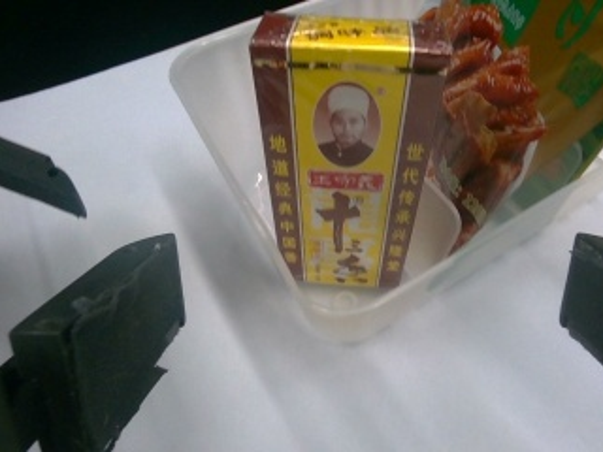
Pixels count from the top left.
How far does the box at (x=347, y=151) lie from the point of view of this shot?
A) 8.8 centimeters
B) 22.9 centimeters
C) 14.2 centimeters
C

How far does the red packet at (x=488, y=102) lie from the point of view of this shot?
A) 2.4 centimeters
B) 8.4 centimeters
C) 4.5 centimeters
D) 15.8 centimeters
D

How far does pixel (x=351, y=396) lie from the point of view of this shot?
A) 39.1 centimeters
B) 83.7 centimeters
C) 18.3 centimeters
D) 8.5 centimeters
C

How far does pixel (x=291, y=317) lie from the point of view of this shot?
A) 21.0 centimeters
B) 38.0 centimeters
C) 11.6 centimeters
A

How far does pixel (x=95, y=430) lie from the point of view of this shot?
A) 3.3 centimeters
B) 0.9 centimeters
C) 6.4 centimeters
D) 1.7 centimeters
C

How far does pixel (x=170, y=196) lie from the point of view of this shot?
A) 27.1 centimeters
B) 55.6 centimeters
A

